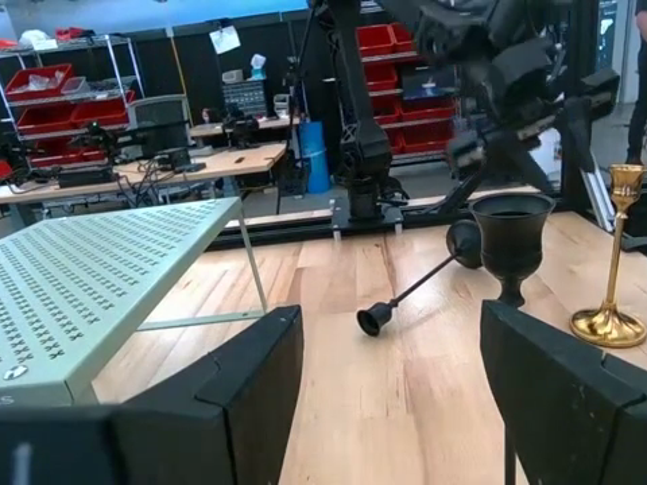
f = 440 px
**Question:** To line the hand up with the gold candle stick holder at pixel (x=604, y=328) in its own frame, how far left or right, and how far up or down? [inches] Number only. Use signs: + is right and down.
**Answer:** 8.9, 6.2

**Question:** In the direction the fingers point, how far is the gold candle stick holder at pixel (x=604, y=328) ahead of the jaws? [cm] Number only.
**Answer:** 26.6

